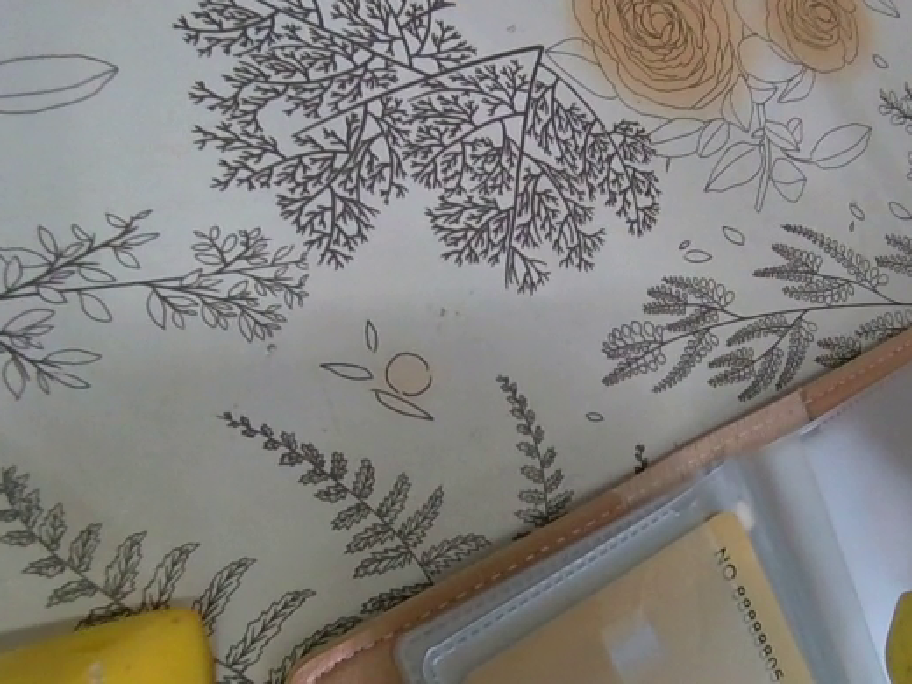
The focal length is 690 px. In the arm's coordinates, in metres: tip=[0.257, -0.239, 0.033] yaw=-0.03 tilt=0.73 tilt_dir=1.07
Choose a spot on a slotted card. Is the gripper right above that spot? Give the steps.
Slotted card: at (651, 679)
Going straight down, the gripper lands at: (525, 624)
Error right in the picture ≈ 0.021 m
Error up in the picture ≈ -0.009 m
Picture right, in the arm's axes = (cos(yaw), sin(yaw)) = (cos(-0.03), sin(-0.03)) = (1.000, -0.030)
Picture up, in the arm's axes = (-sin(yaw), cos(yaw)) = (0.030, 1.000)
Move = error right × picture right + error up × picture up = 0.021 × (1.000, -0.030) + (-0.009) × (0.030, 1.000) = (0.021, -0.010) m
Target = tip + move = (0.257, -0.239) + (0.021, -0.010) = (0.278, -0.249) m
Distance to move = √(0.021² + (-0.010)²) = 0.023 m
Lined up (within 0.02 m)? 0.023 ≥ 0.02, so no
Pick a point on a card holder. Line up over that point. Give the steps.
Card holder: at (544, 549)
Going straight down, the gripper lands at: (525, 624)
Error right in the picture ≈ 0.006 m
Error up in the picture ≈ 0.011 m
Picture right, in the arm's axes = (cos(yaw), sin(yaw)) = (cos(-0.03), sin(-0.03)) = (1.000, -0.030)
Picture up, in the arm's axes = (-sin(yaw), cos(yaw)) = (0.030, 1.000)
Move = error right × picture right + error up × picture up = 0.006 × (1.000, -0.030) + 0.011 × (0.030, 1.000) = (0.006, 0.011) m
Target = tip + move = (0.257, -0.239) + (0.006, 0.011) = (0.263, -0.228) m
Distance to move = √(0.006² + 0.011²) = 0.013 m
Already lined up (within 0.02 m)? 0.013 < 0.02, so yes
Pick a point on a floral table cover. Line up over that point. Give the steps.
Floral table cover: at (320, 314)
Going straight down, the gripper lands at: (525, 624)
Error right in the picture ≈ -0.030 m
Error up in the picture ≈ 0.048 m
Picture right, in the arm's axes = (cos(yaw), sin(yaw)) = (cos(-0.03), sin(-0.03)) = (1.000, -0.030)
Picture up, in the arm's axes = (-sin(yaw), cos(yaw)) = (0.030, 1.000)
Move = error right × picture right + error up × picture up = -0.030 × (1.000, -0.030) + 0.048 × (0.030, 1.000) = (-0.029, 0.049) m
Target = tip + move = (0.257, -0.239) + (-0.029, 0.049) = (0.228, -0.190) m
Distance to move = √((-0.029)² + 0.049²) = 0.057 m
Already lined up (within 0.02 m)? 0.057 ≥ 0.02, so no
